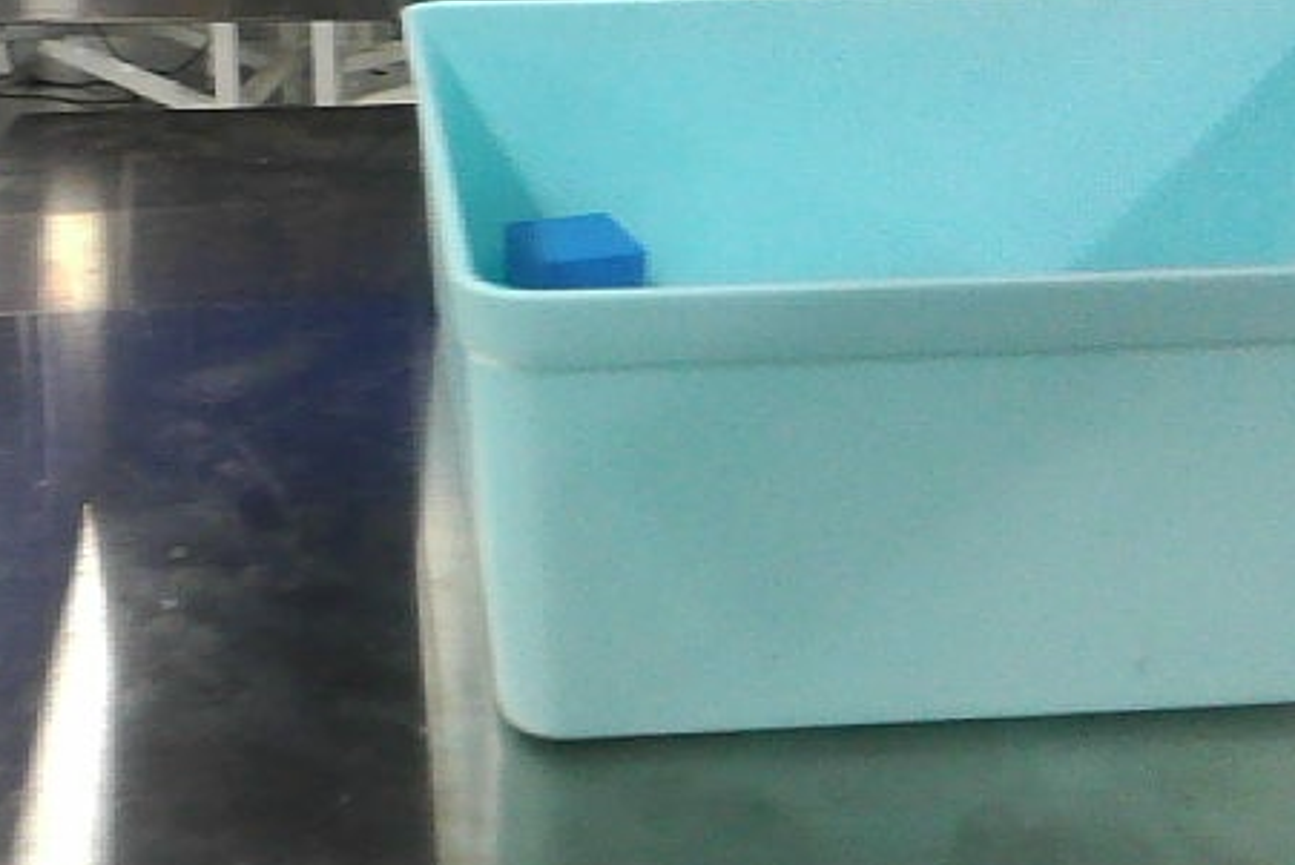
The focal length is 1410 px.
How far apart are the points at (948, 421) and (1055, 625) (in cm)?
5.3
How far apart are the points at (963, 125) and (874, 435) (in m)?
0.256
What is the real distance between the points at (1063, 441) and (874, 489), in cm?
3.5
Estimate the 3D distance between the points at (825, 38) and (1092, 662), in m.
0.241
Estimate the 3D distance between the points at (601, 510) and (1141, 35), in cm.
32.3
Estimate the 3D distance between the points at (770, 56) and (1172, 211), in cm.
15.7
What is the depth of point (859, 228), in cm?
47.8
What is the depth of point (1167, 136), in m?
0.480
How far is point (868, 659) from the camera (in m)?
0.271
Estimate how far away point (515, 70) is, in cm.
45.6
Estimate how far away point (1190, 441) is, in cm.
25.7
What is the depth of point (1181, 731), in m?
0.287
